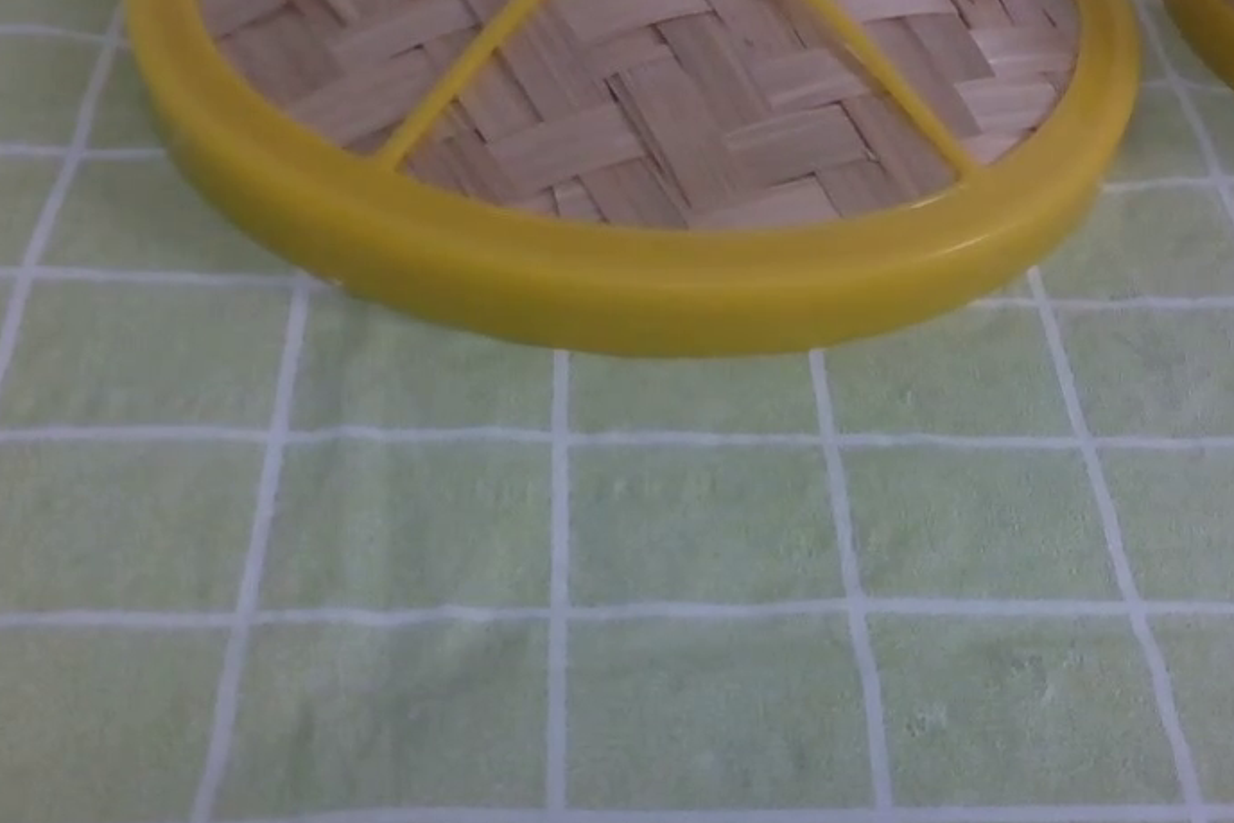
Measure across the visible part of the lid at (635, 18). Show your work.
Real size: about 18.8 cm
Edges: (203, 18), (1080, 18)
Size in pixels = 1080 - 203 = 877 px
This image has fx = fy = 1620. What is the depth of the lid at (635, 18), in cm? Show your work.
Depth = focal length * real size / size in pixels = 1620 * 18.8 / 877 = 34.7 cm
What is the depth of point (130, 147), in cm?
32.5
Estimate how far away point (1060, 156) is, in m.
0.333
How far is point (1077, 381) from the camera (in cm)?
31.0
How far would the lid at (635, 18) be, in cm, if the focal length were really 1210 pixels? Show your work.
Depth = focal length * real size / size in pixels = 1210 * 18.8 / 877 = 25.9 cm
